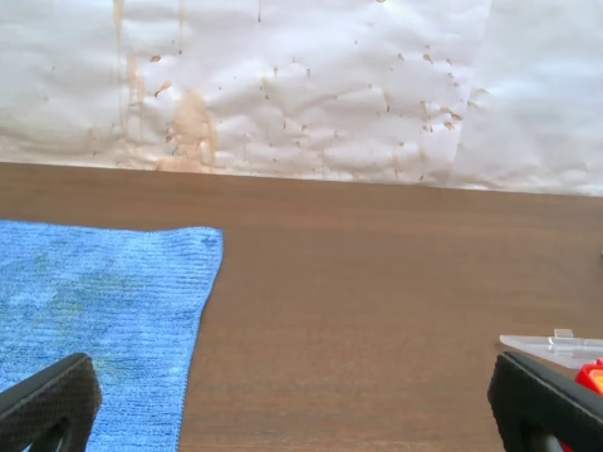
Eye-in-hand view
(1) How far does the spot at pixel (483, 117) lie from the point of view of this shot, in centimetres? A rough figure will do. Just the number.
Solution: 60
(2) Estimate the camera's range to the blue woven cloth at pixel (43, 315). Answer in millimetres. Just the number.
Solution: 323
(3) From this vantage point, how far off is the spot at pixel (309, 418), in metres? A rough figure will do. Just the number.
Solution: 0.27
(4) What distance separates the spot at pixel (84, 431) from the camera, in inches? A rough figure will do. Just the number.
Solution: 4
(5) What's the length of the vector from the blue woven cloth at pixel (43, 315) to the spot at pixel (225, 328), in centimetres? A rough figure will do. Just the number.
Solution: 15
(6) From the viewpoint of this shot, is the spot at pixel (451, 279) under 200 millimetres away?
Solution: No.
